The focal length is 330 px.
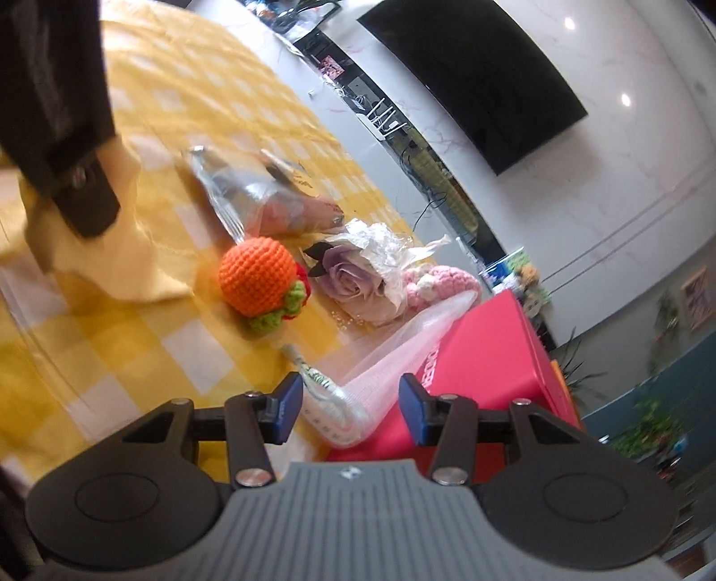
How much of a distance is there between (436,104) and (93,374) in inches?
75.96

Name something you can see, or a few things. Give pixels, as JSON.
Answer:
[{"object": "pink mesh sleeve", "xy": [403, 349]}]

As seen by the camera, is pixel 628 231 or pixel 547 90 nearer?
pixel 547 90

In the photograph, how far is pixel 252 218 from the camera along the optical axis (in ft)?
0.585

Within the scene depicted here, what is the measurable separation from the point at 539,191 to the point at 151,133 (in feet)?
6.236

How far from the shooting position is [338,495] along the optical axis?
52mm

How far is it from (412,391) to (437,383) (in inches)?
2.07

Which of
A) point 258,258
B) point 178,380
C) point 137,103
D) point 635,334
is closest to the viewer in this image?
point 178,380

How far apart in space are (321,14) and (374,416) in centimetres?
221.9

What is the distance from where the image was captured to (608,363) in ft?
5.979

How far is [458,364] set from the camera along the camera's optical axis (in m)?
0.162

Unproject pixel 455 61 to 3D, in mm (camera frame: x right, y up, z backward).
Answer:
(533, 1247, -1356)

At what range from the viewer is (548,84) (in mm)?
1244

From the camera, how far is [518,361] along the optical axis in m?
0.127

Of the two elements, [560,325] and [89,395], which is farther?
[560,325]

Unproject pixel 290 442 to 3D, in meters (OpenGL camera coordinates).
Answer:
(-0.030, -0.068, -0.151)

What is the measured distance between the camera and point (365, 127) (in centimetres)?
151.3

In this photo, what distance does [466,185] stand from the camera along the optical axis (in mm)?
1715
